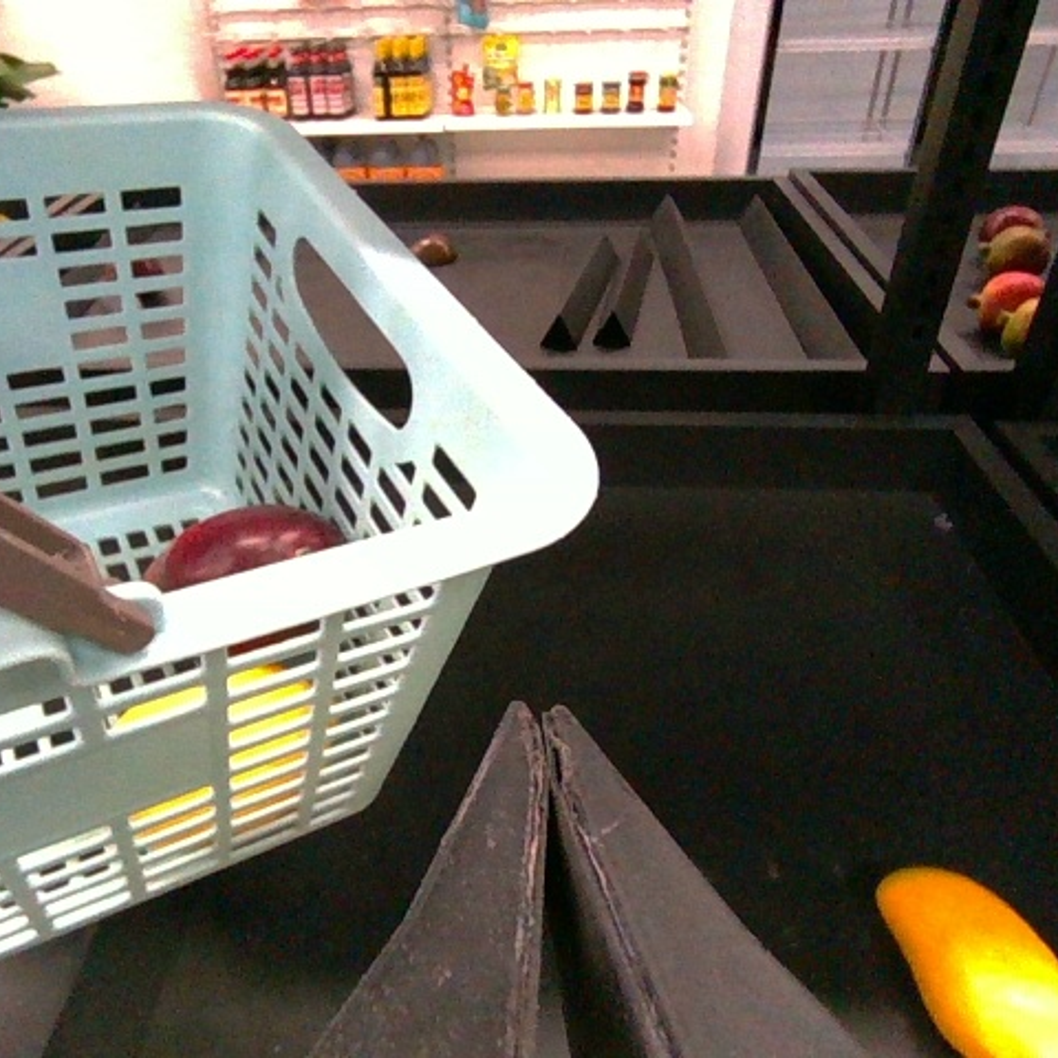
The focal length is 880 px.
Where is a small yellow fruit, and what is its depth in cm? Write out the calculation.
Position in the image: (1001, 997)
Edges: (926, 1006), (1043, 941)
Size in the image = sqrt((1043 - 926)^2 + (1006 - 941)^2) = 134 px
Physical size: about 6.2 cm
Distance = focal length * physical size / size in the image = 880 * 6.2 / 134 = 40.7 cm
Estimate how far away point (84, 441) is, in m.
0.430
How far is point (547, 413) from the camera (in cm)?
24.9
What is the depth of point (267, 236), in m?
0.393
